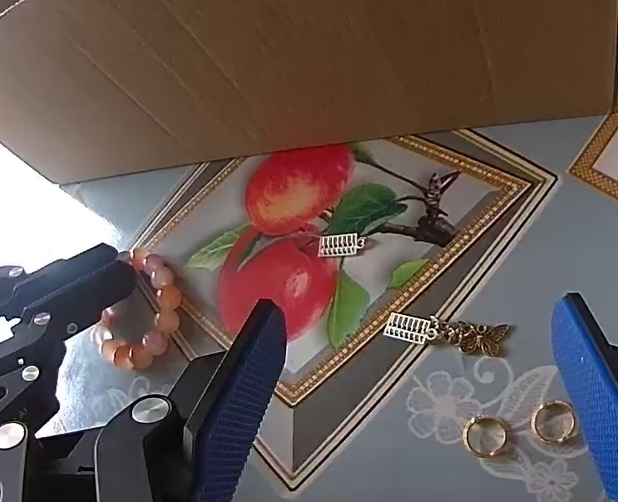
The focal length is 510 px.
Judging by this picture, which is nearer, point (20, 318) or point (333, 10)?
point (333, 10)

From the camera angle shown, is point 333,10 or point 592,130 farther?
point 592,130

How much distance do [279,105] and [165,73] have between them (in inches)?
1.71

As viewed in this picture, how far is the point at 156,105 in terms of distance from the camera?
189 millimetres

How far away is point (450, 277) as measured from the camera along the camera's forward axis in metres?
0.16

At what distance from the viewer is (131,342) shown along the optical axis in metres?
0.20

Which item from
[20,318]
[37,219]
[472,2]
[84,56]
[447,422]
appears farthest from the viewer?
[37,219]

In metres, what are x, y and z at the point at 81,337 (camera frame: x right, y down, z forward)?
(-0.110, 0.043, 0.225)

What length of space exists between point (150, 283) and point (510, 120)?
0.528ft

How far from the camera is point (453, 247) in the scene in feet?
0.53

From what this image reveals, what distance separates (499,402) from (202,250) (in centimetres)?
13.0

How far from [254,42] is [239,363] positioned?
0.321ft

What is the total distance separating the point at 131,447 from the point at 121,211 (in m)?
0.19

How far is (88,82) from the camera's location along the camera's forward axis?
0.18m

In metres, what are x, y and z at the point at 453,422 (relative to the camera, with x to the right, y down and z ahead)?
(0.040, 0.051, 0.140)

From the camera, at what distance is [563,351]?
0.342 ft

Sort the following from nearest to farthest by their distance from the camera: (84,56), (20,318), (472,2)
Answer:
(472,2), (84,56), (20,318)

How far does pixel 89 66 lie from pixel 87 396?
13.7 cm

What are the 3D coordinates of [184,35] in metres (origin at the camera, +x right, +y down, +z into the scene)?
(-0.042, -0.065, 0.148)

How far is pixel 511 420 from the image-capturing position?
0.13 meters

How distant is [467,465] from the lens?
0.13 m

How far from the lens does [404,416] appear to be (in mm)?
148

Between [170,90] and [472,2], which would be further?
[170,90]
